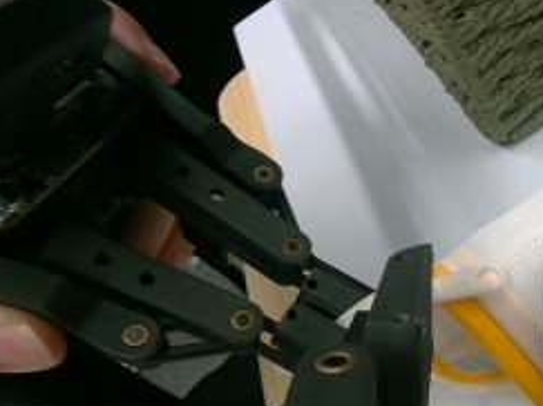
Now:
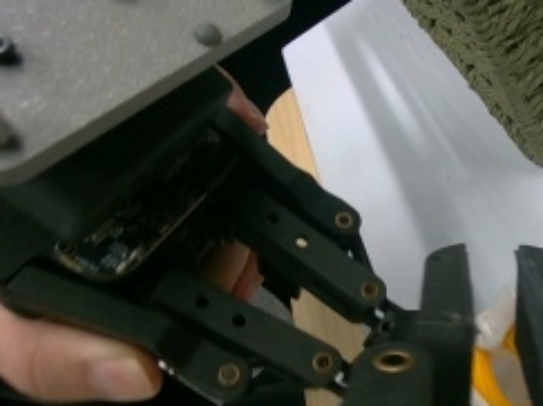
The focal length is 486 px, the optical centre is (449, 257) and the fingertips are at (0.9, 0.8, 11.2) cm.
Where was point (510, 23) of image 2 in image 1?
out of view
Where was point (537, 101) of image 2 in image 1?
[490, 76]
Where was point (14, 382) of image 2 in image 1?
out of view
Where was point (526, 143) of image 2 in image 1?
[481, 120]
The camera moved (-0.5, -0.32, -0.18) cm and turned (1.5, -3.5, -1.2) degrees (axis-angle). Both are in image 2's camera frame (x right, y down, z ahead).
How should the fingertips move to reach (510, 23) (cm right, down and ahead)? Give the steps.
Same point in image 1: out of view, so can't triangulate
Depth ≈ 14.1 cm
Right of the camera = (x - centre x) * depth / focal length = (510 - 449) * 14.1 / 486 = 1.8 cm
Down from the camera = (y - centre y) * depth / focal length = (23 - 257) * 14.1 / 486 = -6.8 cm
From the fingertips = (right, down, depth) - fingertips = (1.8, -6.8, 14.1) - (0.9, 0.8, 11.2) = (0.9, -7.6, 2.9) cm
If I closed now, would that point be between the fingertips? no
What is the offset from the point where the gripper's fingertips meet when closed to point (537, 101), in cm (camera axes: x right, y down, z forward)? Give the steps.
Same point in image 1: (490, 76)
Lens distortion: small
With the camera's turn undone = (490, 76) rotated by (-1.5, 3.5, 1.2) degrees = (523, 90)
Shift in x = 523 - 537 = -14 px
Pixels from centre = 523 - 449 = 74 px
Depth = (focal length * move right - pixels from centre * move ahead) / shift = (486 * (-0.5) - 74 * (-0.18)) / (-14) = (-243 - (-13.32)) / (-14) = -229.68 / (-14) = 16.4 cm
Right of the camera = (x - centre x) * depth / focal length = (537 - 449) * 16.4 / 486 = 3.0 cm
Down from the camera = (y - centre y) * depth / focal length = (101 - 257) * 16.4 / 486 = -5.3 cm
From the fingertips = (right, down, depth) - fingertips = (3.0, -5.3, 16.4) - (0.9, 0.8, 11.2) = (2.1, -6.1, 5.2) cm
If I closed now, would that point be between the fingertips? no
